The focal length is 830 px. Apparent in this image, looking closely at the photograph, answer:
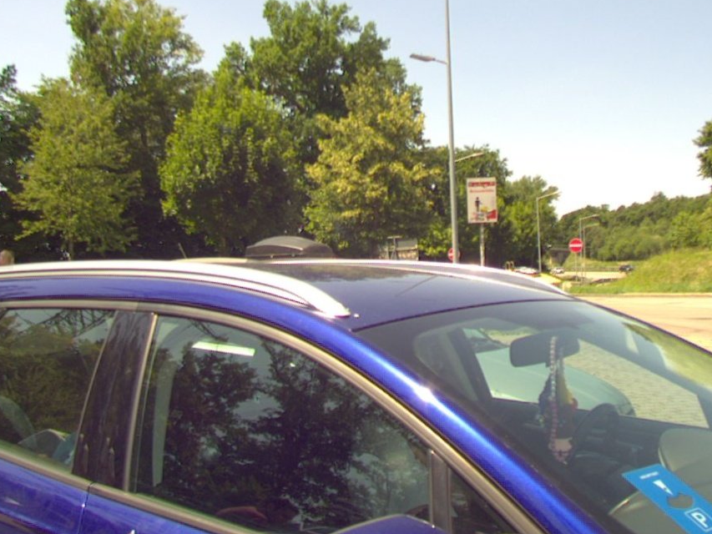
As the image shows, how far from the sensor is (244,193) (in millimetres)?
34522

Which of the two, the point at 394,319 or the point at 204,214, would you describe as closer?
the point at 394,319

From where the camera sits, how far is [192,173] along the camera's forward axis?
34.4 m

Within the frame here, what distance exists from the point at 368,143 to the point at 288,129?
46.9 metres

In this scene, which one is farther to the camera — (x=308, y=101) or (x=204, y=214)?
(x=308, y=101)

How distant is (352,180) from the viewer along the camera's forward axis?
77.4 ft

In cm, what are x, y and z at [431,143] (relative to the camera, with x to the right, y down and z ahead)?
(217, -353, 2454)

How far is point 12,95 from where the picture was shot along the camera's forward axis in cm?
4257

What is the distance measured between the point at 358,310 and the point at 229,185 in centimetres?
3216

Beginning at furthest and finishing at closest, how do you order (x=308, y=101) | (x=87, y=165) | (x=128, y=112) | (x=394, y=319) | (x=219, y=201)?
(x=308, y=101)
(x=128, y=112)
(x=219, y=201)
(x=87, y=165)
(x=394, y=319)

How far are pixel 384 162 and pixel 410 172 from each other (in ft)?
4.00

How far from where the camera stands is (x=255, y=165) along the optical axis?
114 ft

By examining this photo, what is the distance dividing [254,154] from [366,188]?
10.2m

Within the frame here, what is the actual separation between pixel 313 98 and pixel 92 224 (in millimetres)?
42046

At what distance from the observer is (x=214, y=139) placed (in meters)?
35.0

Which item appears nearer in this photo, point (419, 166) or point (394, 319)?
point (394, 319)

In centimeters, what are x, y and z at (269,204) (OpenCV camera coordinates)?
(-364, -255, 3468)

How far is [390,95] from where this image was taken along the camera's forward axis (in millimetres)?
25278

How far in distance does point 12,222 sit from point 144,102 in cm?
1074

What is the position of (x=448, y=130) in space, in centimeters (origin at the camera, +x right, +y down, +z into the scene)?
(298, -431, 2719)

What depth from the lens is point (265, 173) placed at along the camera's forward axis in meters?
35.5

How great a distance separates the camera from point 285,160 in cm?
3577

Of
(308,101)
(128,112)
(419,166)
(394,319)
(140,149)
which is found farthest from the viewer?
(308,101)
